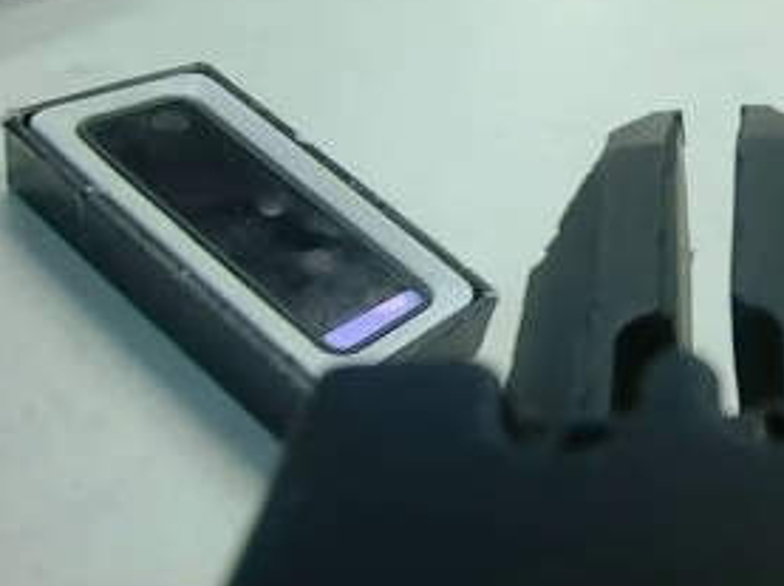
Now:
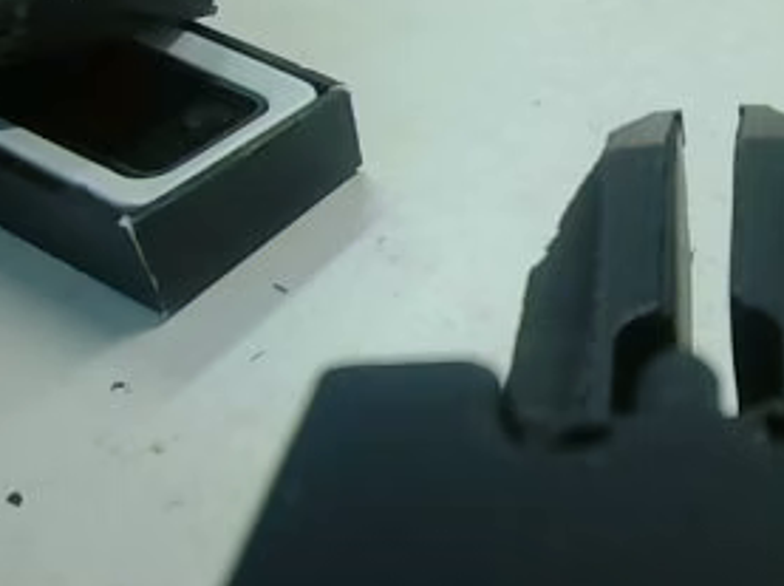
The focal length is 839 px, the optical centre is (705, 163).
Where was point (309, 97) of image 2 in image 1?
[464, 300]
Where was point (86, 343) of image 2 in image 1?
[238, 491]
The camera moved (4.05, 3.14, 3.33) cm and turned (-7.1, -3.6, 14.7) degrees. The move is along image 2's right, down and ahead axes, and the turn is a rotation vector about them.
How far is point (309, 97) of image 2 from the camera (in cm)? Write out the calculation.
In image 1: (464, 300)
Lens distortion: small
With the camera's turn undone = (464, 300) rotated by (7.1, 3.6, -14.7) degrees = (551, 243)
Parallax in x = 551 - 309 = 242 px
Pixels from centre = 551 - 705 = -154 px
Depth = (focal length * move right - pixels from centre * move ahead) / parallax = (839 * 4.05 - (-154) * 3.33) / 242 = (3397.95 - (-512.82)) / 242 = 3910.77 / 242 = 16.2 cm
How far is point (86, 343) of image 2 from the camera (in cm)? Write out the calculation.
In image 1: (238, 491)
Lens distortion: small
With the camera's turn undone = (238, 491) rotated by (7.1, 3.6, -14.7) degrees = (401, 462)
Parallax in x = 401 - 86 = 315 px
Pixels from centre = 401 - 705 = -304 px
Depth = (focal length * move right - pixels from centre * move ahead) / parallax = (839 * 4.05 - (-304) * 3.33) / 315 = (3397.95 - (-1012.32)) / 315 = 4410.27 / 315 = 14.0 cm
